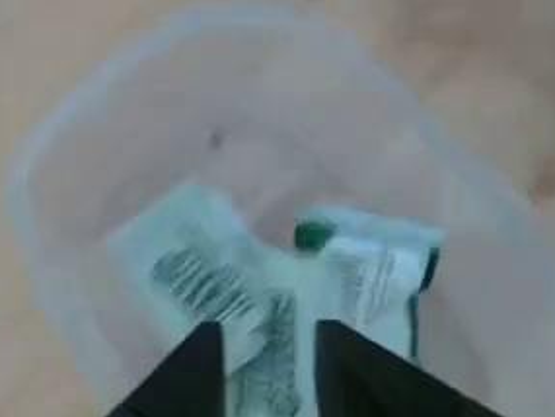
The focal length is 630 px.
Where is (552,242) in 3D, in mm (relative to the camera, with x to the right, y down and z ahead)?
(77, 10, 188)

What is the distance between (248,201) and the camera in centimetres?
18.5

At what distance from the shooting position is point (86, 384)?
0.17 m

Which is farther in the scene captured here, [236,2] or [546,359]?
[236,2]

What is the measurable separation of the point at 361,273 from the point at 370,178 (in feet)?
0.10

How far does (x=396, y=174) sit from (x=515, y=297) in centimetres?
4.8

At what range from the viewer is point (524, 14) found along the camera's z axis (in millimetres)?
204

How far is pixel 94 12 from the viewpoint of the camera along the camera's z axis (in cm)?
20.2

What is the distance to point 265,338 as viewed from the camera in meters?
0.17

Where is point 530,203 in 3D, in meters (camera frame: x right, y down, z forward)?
(0.072, -0.001, 0.190)

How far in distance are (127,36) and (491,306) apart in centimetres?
13.7

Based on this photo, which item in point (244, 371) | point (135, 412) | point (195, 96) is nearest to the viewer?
point (135, 412)

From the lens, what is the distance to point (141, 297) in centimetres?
18.0

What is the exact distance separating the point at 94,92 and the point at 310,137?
0.07 metres

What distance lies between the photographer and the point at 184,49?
20.0 cm

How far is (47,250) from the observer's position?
0.18 m

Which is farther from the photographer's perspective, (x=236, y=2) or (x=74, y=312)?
(x=236, y=2)
